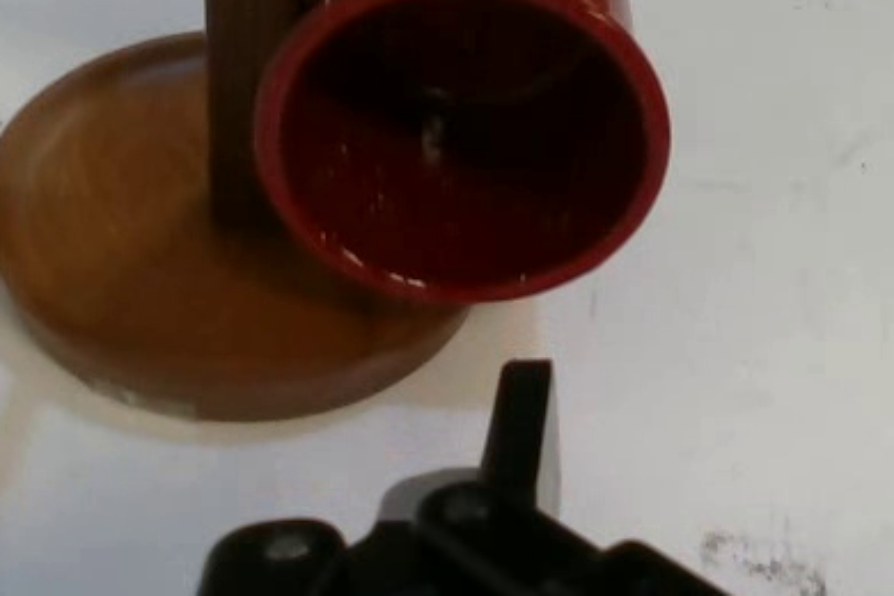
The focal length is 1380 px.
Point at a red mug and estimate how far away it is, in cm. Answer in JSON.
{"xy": [464, 129], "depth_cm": 41.1}
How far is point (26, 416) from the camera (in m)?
0.36
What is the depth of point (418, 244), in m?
0.37
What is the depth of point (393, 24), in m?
0.40
